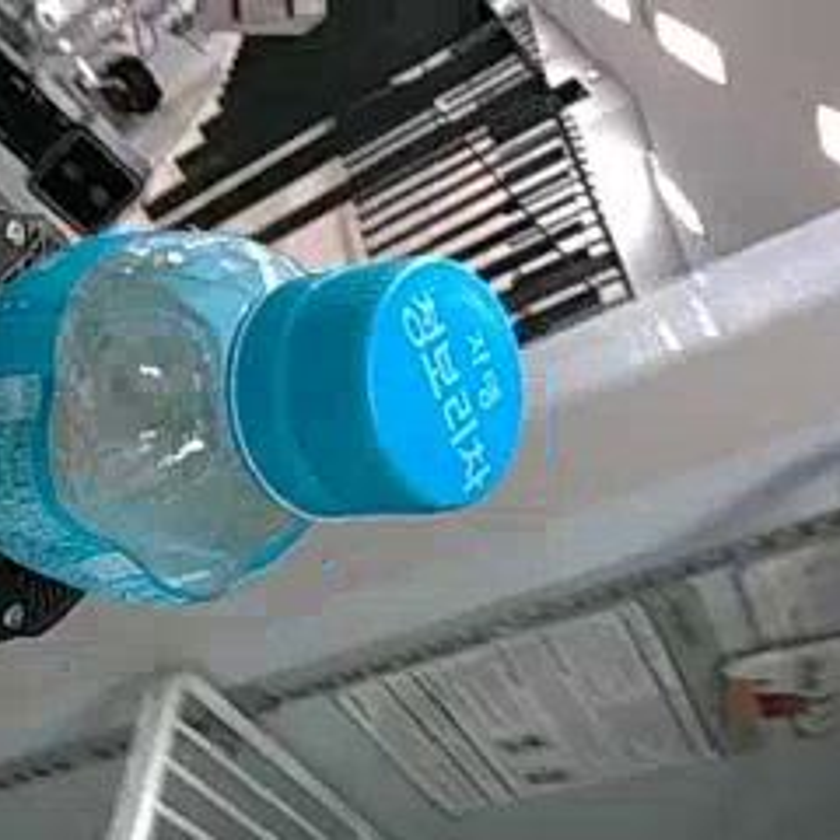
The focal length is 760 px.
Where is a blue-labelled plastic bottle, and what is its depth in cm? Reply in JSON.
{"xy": [183, 397], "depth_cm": 10.2}
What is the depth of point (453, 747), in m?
0.365
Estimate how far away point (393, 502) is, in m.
0.092
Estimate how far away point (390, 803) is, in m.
0.399
